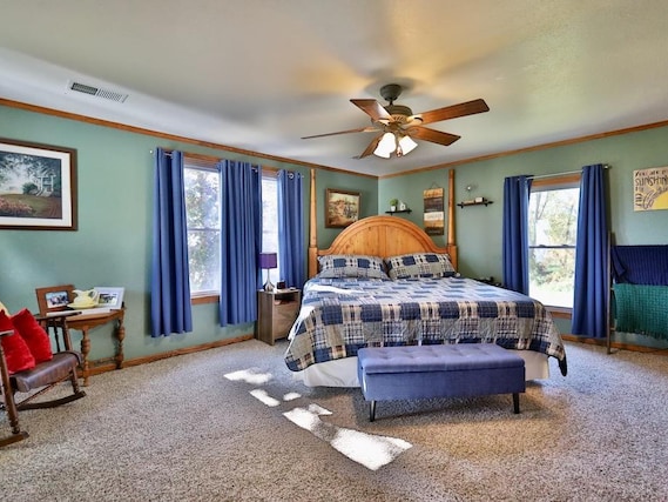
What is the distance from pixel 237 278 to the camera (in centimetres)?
446

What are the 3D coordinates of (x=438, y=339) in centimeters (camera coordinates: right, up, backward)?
(84, -71, -294)

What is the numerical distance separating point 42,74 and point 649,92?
475cm

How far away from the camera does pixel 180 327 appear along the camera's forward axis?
398 cm

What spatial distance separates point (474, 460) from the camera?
6.60ft

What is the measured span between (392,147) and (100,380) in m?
3.31

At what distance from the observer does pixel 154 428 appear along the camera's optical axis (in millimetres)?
2416

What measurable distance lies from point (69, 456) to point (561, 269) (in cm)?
508

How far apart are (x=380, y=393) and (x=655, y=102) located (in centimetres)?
351

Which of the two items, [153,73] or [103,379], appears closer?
[153,73]

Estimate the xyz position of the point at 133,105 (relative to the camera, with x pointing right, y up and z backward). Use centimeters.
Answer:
(-176, 128, -324)

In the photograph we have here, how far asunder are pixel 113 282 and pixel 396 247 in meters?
3.65

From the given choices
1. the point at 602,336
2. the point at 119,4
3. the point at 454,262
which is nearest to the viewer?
the point at 119,4

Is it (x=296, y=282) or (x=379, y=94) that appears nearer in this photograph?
(x=379, y=94)

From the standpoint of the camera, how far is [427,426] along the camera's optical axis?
2403 millimetres

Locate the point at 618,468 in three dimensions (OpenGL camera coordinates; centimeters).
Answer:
(150, -114, -191)

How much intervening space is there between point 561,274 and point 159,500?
4.71 metres

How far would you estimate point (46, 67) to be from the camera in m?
2.57

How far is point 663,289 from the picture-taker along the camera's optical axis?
365cm

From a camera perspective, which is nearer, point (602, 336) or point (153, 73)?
point (153, 73)

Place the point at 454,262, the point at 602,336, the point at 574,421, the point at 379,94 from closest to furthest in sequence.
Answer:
the point at 574,421 < the point at 379,94 < the point at 602,336 < the point at 454,262

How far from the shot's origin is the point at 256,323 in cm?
477

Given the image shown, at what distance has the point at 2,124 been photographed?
3.11m
